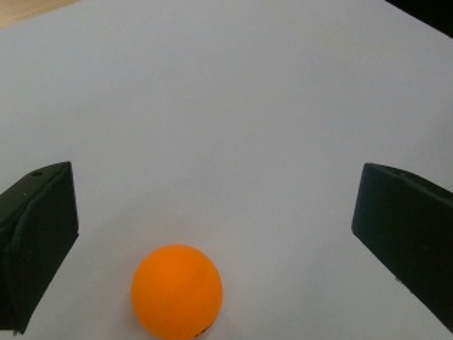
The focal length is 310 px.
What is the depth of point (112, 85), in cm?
22.3
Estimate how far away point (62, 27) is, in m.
0.246
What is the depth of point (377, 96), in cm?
26.5
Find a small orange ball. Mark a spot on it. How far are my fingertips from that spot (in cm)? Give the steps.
Where the fingertips would meet: at (209, 177), depth ≈ 11.2 cm
Small orange ball: at (177, 291), depth ≈ 12.4 cm
Forward = object depth - fingertip depth = 12.4 - 11.2 = 1.2 cm
Right of the fingertips ≈ -1.2 cm
Down from the fingertips ≈ 4.6 cm
Straight-line distance = √(forward² + right² + down²) = √(1.2² + (-1.2)² + 4.6²) = 4.9 cm
